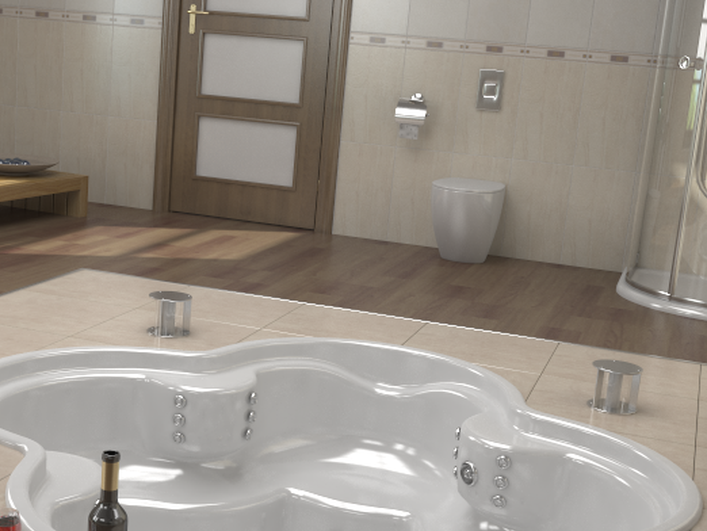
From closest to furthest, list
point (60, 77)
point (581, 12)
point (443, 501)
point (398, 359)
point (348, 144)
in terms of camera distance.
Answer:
point (443, 501), point (398, 359), point (581, 12), point (348, 144), point (60, 77)

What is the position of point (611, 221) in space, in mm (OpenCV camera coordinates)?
(1275, -216, 6079)

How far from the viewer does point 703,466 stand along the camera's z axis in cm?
327

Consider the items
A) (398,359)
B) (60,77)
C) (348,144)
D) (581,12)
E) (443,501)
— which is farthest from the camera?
(60,77)

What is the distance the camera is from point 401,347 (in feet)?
13.6

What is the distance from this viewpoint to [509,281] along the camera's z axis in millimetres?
5626

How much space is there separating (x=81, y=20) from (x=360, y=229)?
1983mm

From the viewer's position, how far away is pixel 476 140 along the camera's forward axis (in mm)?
6207

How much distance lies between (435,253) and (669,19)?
1.62m

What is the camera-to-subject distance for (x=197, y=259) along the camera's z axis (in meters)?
5.47

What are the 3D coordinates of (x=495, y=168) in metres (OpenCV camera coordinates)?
(0.72, -0.49, 6.20)

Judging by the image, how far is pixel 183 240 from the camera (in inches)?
233

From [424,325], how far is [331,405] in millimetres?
616

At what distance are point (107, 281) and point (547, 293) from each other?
1.95 m

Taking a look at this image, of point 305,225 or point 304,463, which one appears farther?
point 305,225

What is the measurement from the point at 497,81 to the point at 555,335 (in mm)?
1905

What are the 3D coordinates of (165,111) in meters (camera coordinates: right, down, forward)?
(-1.04, -0.85, 6.65)

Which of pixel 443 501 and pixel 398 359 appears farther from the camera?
pixel 398 359

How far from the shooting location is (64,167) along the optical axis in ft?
22.6

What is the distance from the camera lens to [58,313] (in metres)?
4.26

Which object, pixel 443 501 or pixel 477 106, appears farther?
pixel 477 106

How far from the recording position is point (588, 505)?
3.39m

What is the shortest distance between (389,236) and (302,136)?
0.71 metres
